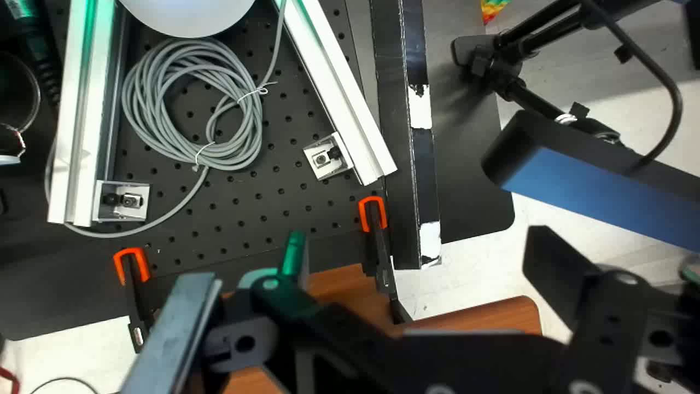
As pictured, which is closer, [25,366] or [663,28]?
[25,366]

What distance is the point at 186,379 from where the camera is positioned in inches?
3.14

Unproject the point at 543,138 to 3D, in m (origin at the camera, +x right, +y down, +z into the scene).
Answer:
(0.096, -0.030, 0.200)

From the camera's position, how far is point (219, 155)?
0.429m

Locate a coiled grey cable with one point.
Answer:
(191, 104)

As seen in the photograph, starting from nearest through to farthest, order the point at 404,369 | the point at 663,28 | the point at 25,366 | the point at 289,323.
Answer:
the point at 404,369
the point at 289,323
the point at 25,366
the point at 663,28

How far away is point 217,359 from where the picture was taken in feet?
0.362

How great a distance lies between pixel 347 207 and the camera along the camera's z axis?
46.1cm

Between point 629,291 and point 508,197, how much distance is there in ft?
1.310

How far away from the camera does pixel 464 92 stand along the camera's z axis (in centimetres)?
48.4

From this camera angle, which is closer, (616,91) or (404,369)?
(404,369)

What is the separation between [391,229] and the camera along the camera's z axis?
475mm

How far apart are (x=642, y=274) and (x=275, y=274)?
1.536 m

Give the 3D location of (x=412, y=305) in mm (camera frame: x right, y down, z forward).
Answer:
(195, 334, 1247)

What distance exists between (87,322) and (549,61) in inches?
53.26

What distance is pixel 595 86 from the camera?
1275mm

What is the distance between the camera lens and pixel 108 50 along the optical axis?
0.411 meters

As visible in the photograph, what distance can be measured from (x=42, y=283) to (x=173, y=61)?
287mm
